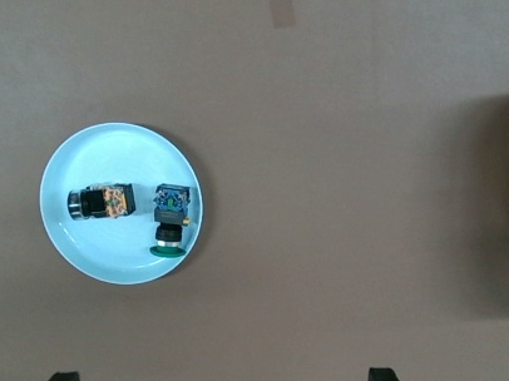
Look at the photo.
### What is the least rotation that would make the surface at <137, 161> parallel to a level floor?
2 degrees

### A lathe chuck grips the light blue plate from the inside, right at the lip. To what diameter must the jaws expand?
0.173m

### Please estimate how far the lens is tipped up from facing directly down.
11 degrees

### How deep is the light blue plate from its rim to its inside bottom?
0.013m

